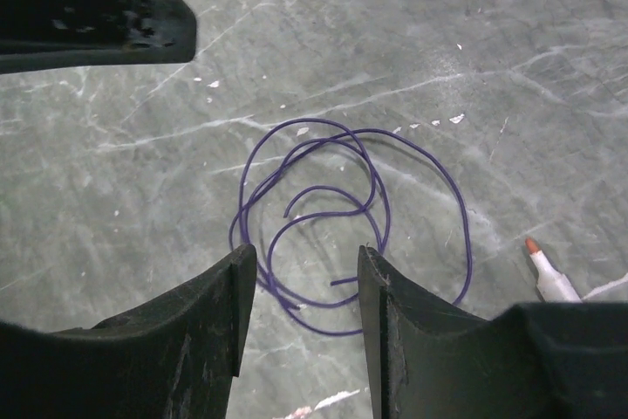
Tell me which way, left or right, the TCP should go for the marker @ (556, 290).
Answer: right
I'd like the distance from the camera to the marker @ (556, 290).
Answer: approx. 16.3 centimeters
